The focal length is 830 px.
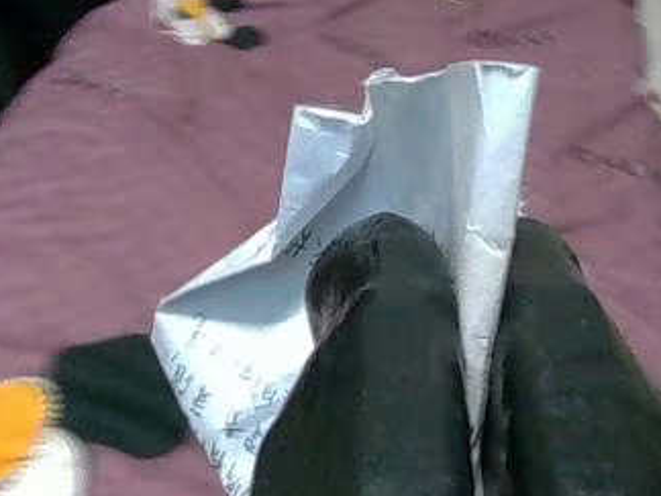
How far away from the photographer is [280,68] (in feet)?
2.71

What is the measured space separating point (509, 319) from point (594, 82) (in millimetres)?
806

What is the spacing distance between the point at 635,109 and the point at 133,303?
1.671ft

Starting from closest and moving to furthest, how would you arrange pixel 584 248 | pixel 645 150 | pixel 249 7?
pixel 584 248 < pixel 645 150 < pixel 249 7

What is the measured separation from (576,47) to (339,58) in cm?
25.7

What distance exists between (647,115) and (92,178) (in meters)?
0.51

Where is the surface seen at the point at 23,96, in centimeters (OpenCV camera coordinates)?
(-28.5, -14.1, 79.4)

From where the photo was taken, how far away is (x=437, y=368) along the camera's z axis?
64mm

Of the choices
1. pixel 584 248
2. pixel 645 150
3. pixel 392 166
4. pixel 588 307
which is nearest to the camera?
pixel 588 307

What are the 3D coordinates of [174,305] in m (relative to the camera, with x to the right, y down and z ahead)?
(-0.024, 0.009, 0.132)

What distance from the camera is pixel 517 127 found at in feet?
0.25

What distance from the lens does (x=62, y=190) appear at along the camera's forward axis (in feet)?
2.17

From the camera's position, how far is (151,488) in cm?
45.4

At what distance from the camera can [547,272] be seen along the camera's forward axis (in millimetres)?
77

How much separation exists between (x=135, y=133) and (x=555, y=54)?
0.44 meters

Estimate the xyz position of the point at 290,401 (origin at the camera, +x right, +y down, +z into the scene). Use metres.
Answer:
(-0.003, 0.012, 0.069)

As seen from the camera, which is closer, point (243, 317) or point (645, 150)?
point (243, 317)

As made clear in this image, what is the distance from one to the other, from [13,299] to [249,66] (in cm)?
36.2

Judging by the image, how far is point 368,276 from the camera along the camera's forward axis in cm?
7.8

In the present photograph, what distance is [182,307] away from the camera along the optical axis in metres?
0.13

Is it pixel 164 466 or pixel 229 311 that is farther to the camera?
pixel 164 466

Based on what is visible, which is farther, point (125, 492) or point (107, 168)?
point (107, 168)

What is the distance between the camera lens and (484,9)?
3.073 feet
